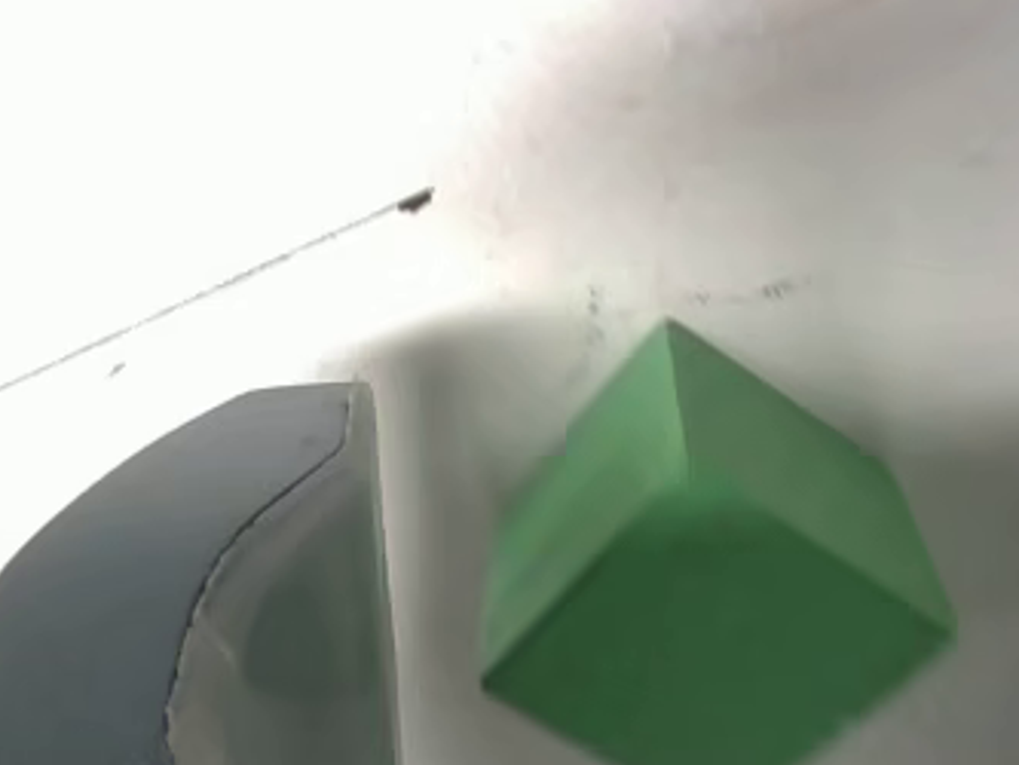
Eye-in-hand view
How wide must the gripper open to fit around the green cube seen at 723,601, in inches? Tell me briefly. The green cube seen at 723,601 measures 2.2 in across.
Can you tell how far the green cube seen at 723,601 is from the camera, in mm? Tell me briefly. From the viewpoint of this photo, the green cube seen at 723,601 is 135 mm away.
